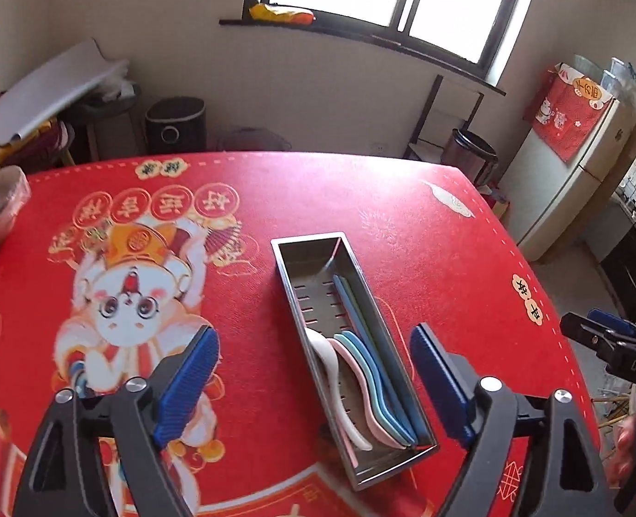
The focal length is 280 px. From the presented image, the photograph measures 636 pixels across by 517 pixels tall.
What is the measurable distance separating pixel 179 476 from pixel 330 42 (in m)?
1.325

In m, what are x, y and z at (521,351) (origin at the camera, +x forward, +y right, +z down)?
(0.354, 0.330, 0.153)

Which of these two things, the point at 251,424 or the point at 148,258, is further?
the point at 148,258

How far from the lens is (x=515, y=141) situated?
1547 mm

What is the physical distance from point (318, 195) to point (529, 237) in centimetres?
167.6

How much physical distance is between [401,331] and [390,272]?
93 millimetres

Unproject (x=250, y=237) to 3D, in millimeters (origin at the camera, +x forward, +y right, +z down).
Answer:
(385, -94, -28)

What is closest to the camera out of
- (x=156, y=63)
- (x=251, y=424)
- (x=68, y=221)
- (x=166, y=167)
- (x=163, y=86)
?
(x=251, y=424)

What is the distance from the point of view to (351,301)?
1.130 ft

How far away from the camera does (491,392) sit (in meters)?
0.065

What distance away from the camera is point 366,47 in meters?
0.958

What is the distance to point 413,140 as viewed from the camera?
141.4cm

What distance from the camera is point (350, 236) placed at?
42.8 cm

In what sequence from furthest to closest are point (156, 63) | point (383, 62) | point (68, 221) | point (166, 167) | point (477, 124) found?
1. point (477, 124)
2. point (383, 62)
3. point (156, 63)
4. point (166, 167)
5. point (68, 221)

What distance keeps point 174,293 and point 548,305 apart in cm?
65.7

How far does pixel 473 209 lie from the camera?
1.860 feet

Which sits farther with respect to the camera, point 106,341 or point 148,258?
point 148,258

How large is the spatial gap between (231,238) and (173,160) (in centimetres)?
23.1

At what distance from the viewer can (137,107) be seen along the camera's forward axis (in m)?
0.895

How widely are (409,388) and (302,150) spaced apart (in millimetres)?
1267

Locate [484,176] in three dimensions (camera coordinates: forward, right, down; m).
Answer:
(1.172, 0.811, -0.392)

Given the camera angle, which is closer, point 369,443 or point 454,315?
point 369,443

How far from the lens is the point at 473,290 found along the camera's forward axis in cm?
41.3
